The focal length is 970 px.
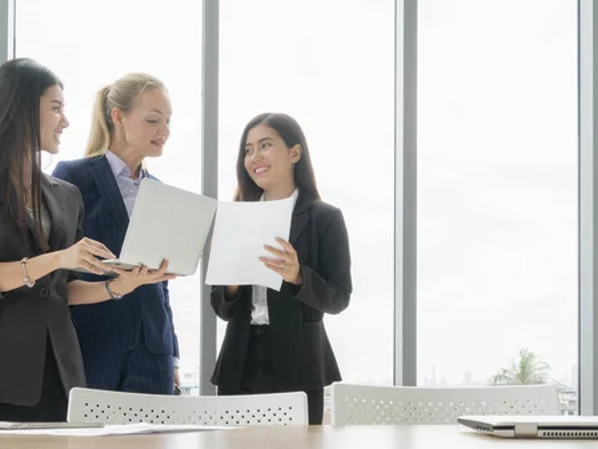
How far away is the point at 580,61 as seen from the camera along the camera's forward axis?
12.8 ft

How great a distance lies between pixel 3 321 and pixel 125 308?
0.53m

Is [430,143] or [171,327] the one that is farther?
[430,143]

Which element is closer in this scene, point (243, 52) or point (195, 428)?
point (195, 428)

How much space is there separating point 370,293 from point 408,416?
1576mm

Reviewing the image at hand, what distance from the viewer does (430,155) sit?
3.76 metres

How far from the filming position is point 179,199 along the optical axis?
8.52 feet

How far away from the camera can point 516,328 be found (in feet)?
12.4

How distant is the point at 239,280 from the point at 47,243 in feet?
2.06

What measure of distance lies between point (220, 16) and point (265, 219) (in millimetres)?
1109

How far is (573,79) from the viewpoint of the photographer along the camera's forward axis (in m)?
3.91

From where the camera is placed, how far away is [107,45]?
352 cm

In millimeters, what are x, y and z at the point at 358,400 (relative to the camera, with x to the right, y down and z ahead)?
(126, 370, 2051)

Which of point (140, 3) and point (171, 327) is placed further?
point (140, 3)

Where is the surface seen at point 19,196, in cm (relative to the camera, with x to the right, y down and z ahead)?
(-70, -7, 243)

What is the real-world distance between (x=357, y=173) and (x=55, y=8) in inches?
49.7

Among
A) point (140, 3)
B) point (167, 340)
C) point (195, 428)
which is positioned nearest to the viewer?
point (195, 428)

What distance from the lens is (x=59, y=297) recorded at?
249cm

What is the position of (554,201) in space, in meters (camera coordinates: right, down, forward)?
(1.01, -0.09, 3.87)

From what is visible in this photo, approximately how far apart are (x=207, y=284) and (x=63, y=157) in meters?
0.71

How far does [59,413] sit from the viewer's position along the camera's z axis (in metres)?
2.43

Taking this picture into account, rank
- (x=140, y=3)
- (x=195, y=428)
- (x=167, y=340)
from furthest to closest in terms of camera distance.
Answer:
(x=140, y=3) > (x=167, y=340) > (x=195, y=428)

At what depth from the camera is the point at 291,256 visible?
286 cm
